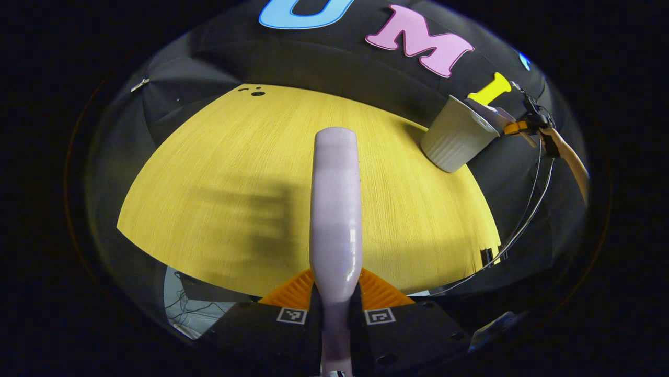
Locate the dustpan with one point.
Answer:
(488, 113)

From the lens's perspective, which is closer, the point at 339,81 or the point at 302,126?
the point at 302,126

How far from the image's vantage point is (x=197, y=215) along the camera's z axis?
0.186 meters

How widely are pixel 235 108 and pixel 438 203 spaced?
2.021 ft

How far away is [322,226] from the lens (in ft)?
0.358

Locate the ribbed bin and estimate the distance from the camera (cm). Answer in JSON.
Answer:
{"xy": [457, 139], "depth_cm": 36.8}

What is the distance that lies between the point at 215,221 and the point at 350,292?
209 millimetres

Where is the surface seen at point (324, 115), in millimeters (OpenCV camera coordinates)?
(-28, -244, 435)

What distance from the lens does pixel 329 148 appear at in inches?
5.22

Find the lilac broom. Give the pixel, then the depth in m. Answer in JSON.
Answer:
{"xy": [335, 209], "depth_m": 0.113}

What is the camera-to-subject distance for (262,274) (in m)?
0.175

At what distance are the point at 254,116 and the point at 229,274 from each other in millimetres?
396

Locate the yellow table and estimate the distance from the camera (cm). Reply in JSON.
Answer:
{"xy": [235, 173], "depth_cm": 24.9}

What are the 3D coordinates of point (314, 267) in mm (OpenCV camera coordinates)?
(-13, 58, 101)

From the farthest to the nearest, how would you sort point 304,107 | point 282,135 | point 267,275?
1. point 304,107
2. point 282,135
3. point 267,275

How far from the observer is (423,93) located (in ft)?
1.599

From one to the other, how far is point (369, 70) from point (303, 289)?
0.664 meters

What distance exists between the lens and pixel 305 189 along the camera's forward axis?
0.272 m

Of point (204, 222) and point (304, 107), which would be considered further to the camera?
point (304, 107)

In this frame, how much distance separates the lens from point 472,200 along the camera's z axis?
1.444 feet

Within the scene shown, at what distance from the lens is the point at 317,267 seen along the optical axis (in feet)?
0.329
